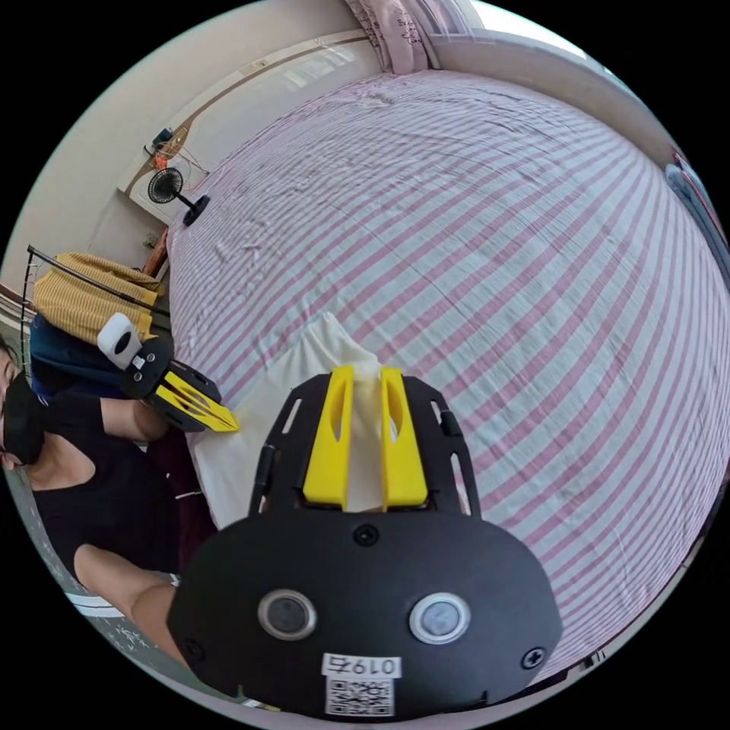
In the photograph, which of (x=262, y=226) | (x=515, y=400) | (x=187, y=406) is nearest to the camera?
(x=515, y=400)

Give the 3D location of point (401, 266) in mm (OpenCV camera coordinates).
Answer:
(46, -139, 267)

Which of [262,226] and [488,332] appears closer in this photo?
[488,332]

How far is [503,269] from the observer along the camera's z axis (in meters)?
0.220

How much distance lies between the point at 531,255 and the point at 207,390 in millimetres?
511

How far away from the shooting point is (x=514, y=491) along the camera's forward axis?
0.170 meters

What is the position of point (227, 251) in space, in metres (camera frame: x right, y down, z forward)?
(-0.394, -0.332, 0.469)

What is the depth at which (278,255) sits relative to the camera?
0.368 m

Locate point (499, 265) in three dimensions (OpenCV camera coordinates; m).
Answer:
(0.168, -0.132, 0.223)

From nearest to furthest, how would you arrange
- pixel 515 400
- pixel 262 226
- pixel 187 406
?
pixel 515 400 → pixel 187 406 → pixel 262 226

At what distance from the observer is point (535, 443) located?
174 millimetres

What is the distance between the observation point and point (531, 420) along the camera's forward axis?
0.593ft

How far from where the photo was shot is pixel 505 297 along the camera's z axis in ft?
0.701

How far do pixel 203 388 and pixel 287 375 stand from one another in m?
0.156

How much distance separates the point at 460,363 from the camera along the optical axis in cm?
22.0

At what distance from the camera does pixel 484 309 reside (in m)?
0.221

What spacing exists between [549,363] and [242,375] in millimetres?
440

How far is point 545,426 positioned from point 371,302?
25.2 centimetres

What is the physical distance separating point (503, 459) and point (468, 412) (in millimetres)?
64

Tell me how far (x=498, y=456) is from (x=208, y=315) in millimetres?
611

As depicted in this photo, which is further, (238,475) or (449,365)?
(238,475)

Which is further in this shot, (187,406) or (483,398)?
(187,406)

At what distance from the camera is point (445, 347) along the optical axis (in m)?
0.229
